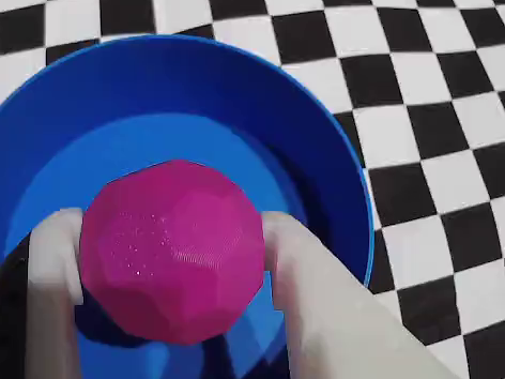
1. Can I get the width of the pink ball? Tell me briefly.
34 mm or so.
